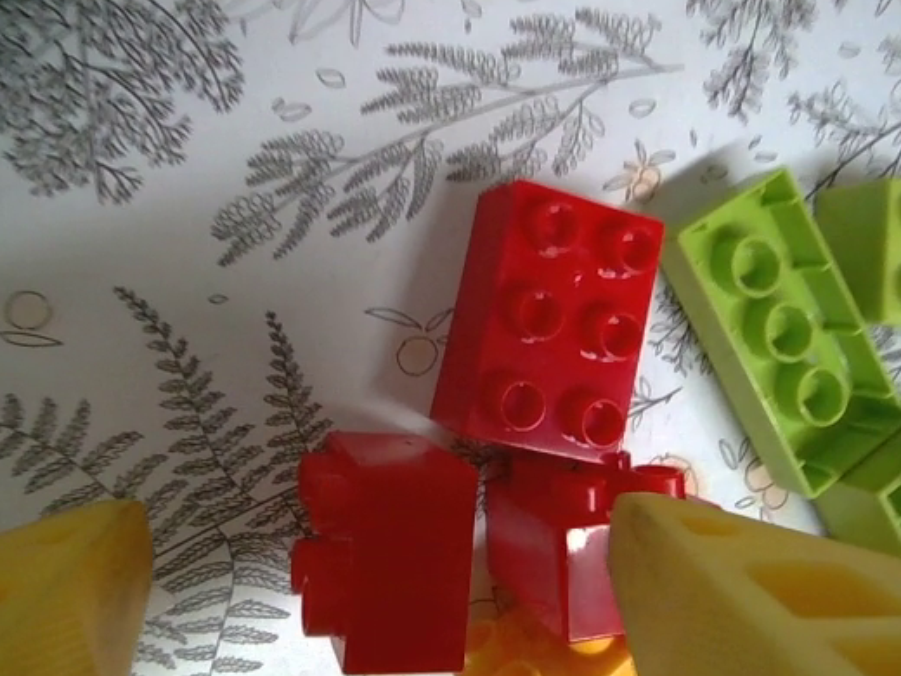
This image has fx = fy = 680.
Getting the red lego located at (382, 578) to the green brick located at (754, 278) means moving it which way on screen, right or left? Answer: Right
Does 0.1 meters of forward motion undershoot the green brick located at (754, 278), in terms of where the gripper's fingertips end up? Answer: No
